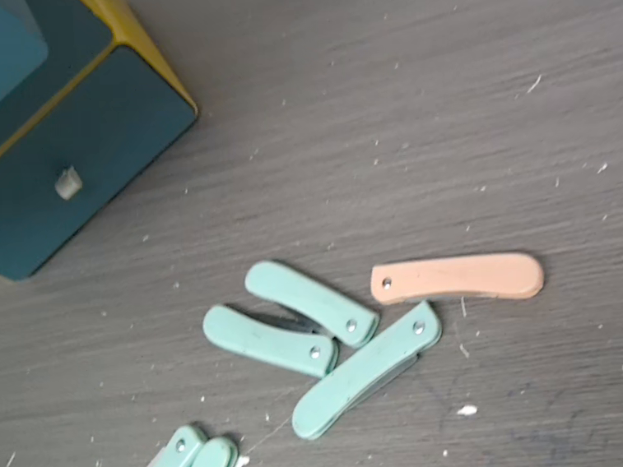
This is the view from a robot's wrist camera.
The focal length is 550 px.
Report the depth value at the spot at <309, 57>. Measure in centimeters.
About 42.6 centimeters
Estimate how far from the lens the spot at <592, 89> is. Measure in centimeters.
About 29.2 centimeters
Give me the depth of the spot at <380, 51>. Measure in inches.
About 15.4 inches
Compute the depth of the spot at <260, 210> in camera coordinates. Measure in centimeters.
About 39.4 centimeters
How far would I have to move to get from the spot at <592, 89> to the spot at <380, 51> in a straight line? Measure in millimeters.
About 151 millimeters
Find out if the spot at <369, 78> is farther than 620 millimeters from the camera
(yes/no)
No
